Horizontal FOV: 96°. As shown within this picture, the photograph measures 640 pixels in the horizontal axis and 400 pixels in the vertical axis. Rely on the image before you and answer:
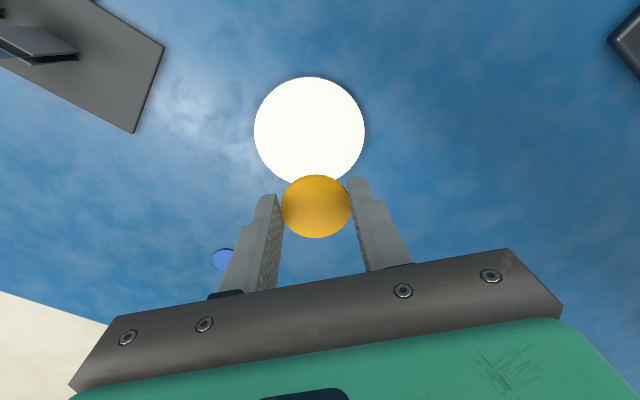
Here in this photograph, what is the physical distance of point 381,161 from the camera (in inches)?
13.38

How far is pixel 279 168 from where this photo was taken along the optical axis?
331mm

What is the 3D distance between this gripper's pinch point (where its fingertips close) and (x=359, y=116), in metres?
0.172

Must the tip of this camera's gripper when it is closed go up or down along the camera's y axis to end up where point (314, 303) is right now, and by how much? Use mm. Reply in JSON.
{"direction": "down", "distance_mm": 25}

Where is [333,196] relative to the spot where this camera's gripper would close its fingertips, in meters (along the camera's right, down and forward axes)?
(0.011, -0.002, -0.006)

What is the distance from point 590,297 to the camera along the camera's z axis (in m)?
0.471

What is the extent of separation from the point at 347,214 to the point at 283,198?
38 mm

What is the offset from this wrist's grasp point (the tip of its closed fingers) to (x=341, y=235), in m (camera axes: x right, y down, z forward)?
(0.032, 0.048, 0.226)

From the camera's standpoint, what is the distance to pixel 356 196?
0.139m

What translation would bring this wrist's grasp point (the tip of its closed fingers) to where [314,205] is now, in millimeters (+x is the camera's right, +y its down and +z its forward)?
(0, 3, -3)

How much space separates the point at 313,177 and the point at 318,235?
0.038 meters

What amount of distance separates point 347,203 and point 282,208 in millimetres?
37

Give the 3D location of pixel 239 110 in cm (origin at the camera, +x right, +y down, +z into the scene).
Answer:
(-8.5, -9.5, 30.5)

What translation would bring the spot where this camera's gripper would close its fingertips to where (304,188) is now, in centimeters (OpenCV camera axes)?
(-0.5, -0.7, -0.9)

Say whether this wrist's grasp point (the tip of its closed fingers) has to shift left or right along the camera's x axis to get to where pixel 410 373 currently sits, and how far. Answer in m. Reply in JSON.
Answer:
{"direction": "right", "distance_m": 0.020}

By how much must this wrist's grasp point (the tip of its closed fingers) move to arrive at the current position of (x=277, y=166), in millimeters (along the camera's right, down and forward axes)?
(-46, -39, 165)

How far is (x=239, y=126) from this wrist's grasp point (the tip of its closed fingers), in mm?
189

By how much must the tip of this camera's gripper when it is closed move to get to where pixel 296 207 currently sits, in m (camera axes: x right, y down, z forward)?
(-0.010, 0.004, -0.003)

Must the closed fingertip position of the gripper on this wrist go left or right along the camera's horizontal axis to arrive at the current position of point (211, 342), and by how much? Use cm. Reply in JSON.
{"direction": "left", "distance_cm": 2.2}

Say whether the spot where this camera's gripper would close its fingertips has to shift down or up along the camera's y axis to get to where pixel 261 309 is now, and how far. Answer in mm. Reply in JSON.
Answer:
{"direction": "down", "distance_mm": 28}
